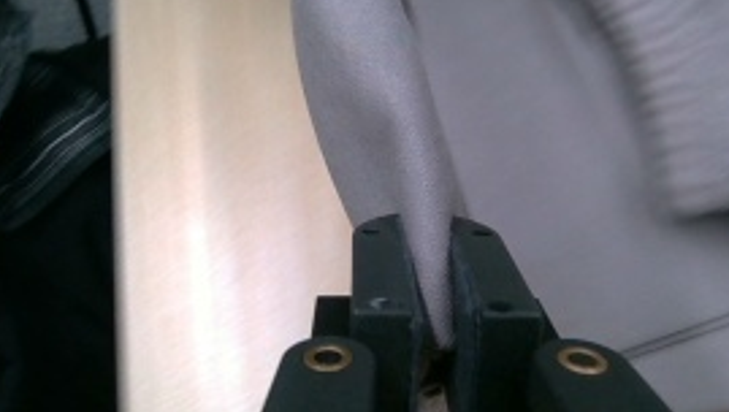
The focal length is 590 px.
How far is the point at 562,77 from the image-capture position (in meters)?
0.193

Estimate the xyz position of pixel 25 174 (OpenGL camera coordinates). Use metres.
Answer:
(-0.156, 0.014, -0.270)

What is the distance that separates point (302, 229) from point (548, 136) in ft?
0.267

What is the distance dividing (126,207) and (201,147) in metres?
0.030

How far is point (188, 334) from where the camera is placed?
0.161m

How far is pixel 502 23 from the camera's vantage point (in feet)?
0.668

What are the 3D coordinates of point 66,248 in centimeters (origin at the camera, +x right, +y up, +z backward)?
(-14.0, -2.0, -27.5)

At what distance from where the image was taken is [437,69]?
19.4 cm

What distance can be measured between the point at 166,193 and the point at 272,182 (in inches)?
1.31

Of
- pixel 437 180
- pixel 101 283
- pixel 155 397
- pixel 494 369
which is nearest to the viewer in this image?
pixel 494 369

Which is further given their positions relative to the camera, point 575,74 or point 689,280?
point 575,74

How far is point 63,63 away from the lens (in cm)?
31.2

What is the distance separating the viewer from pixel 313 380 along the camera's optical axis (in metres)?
0.067

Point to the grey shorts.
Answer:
[657,58]

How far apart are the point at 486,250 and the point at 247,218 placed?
3.98 inches

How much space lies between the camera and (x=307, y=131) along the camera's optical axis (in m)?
0.195

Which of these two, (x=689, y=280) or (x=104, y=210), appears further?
(x=104, y=210)

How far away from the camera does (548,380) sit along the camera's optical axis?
6.7 centimetres
